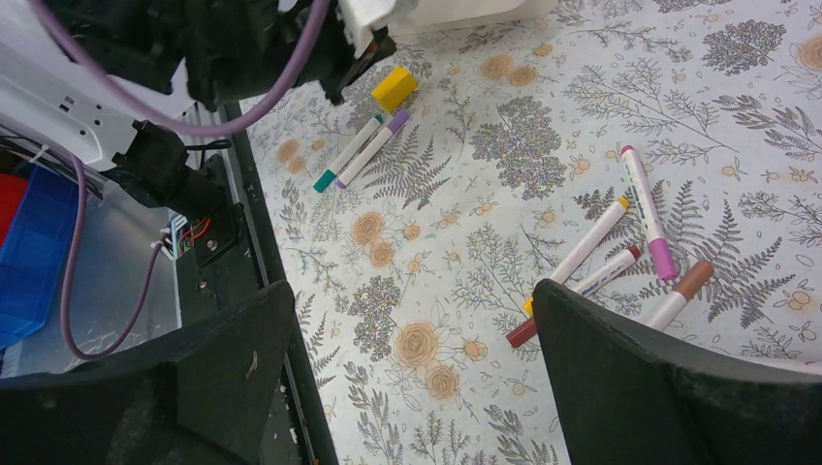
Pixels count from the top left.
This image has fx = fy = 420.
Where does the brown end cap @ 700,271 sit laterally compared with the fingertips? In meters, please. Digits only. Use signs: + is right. 0.204
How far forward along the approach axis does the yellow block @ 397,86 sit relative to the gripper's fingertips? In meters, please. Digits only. 0.389
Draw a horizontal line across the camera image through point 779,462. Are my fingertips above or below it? above
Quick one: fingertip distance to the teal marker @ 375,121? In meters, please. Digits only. 0.412
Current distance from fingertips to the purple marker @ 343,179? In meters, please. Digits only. 0.379
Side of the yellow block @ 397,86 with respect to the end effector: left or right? left
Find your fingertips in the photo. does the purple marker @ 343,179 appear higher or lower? higher
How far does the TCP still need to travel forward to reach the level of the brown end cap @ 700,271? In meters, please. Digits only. 0.089
